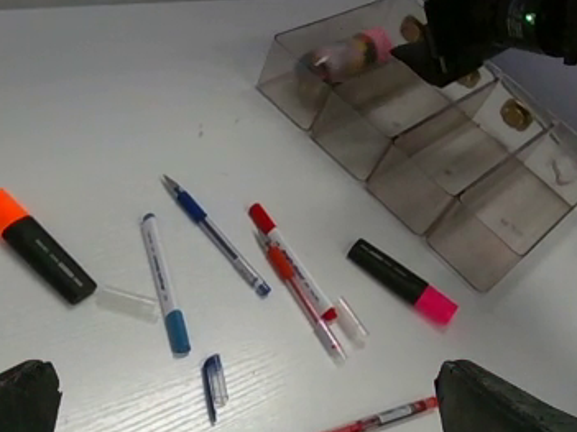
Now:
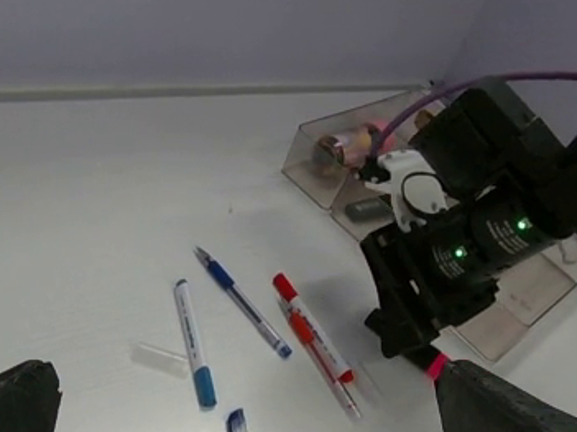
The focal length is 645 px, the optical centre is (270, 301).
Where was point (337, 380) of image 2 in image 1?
[320, 319]
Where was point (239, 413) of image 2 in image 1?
[215, 359]
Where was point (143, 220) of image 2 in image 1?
[105, 148]
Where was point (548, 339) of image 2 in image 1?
[540, 266]
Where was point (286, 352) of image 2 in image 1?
[265, 290]
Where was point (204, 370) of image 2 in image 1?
[176, 313]
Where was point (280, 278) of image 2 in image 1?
[256, 208]
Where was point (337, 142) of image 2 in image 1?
[322, 56]
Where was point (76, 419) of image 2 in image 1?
hidden
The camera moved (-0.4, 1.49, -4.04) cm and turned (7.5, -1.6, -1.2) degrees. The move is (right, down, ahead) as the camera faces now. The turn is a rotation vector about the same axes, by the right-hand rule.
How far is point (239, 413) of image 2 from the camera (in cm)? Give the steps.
Match in image 1: (215, 359)
Lens distortion: small
With the camera's turn undone = (215, 359) rotated by (-7.5, 1.6, 1.2) degrees = (230, 444)
Shift in y = 444 - 413 = 31 px
Pixels from centre = 444 - 301 = 143 px
Depth = (focal length × move down - pixels from centre × move ahead) / shift = (645 × 1.49 - 143 × (-4.04)) / 31 = (961.05 - (-577.72)) / 31 = 1538.77 / 31 = 49.6 cm
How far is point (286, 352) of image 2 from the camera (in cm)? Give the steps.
Match in image 1: (265, 290)
Lens distortion: small
With the camera's turn undone = (265, 290) rotated by (-7.5, 1.6, 1.2) degrees = (282, 375)
Shift in y = 375 - 352 = 23 px
Pixels from centre = 375 - 301 = 74 px
Depth = (focal length × move down - pixels from centre × move ahead) / shift = (645 × 1.49 - 74 × (-4.04)) / 23 = (961.05 - (-298.96)) / 23 = 1260.01 / 23 = 54.8 cm
